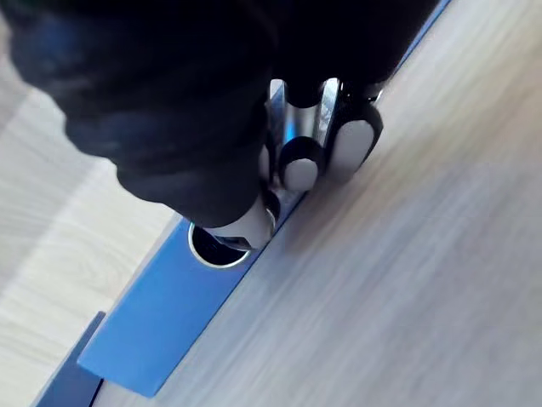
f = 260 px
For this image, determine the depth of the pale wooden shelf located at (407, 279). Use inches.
Close to 2.9 in.
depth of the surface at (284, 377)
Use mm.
The surface at (284, 377) sits about 88 mm away.
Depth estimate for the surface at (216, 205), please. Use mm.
About 73 mm from the camera.
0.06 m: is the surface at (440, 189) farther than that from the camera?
yes
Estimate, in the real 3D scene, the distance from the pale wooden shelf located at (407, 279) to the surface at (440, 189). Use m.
Looks like 0.032 m.
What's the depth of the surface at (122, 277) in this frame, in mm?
Approximately 314 mm.
